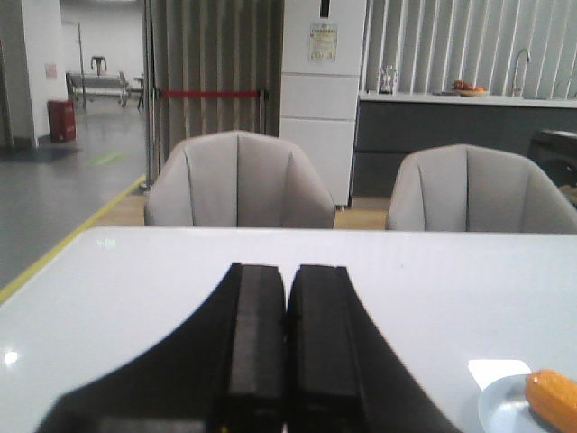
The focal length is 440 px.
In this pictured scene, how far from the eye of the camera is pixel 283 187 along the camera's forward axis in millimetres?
1222

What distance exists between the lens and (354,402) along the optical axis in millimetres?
71

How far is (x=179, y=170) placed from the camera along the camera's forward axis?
3.826 ft

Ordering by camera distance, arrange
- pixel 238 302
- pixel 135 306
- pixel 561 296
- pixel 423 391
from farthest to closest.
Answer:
1. pixel 561 296
2. pixel 135 306
3. pixel 238 302
4. pixel 423 391

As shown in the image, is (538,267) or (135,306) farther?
(538,267)

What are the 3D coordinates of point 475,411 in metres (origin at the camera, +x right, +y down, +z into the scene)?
(0.196, 0.226, 0.469)

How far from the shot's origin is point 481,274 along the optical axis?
79.5 cm

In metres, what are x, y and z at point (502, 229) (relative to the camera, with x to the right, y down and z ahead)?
(0.554, 0.086, 1.157)

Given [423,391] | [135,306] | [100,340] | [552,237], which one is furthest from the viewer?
[552,237]

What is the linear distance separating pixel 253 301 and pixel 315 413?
0.107ft

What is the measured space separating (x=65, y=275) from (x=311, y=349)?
74.7cm

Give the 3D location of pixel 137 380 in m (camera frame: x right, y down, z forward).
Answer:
(-0.024, 0.029, 0.071)

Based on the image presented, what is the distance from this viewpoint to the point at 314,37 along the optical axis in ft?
10.563

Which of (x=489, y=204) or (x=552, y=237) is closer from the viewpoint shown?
(x=552, y=237)

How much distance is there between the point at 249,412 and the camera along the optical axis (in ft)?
0.235

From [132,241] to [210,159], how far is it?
1.313 feet

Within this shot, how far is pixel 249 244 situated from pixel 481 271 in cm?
43.8

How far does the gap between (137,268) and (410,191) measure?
0.696 m

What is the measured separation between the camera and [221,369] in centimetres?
7.5

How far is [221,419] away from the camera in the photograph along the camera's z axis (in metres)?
0.069

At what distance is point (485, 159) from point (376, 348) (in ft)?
4.035

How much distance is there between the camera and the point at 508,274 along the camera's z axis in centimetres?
80.0

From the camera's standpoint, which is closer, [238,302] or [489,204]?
[238,302]
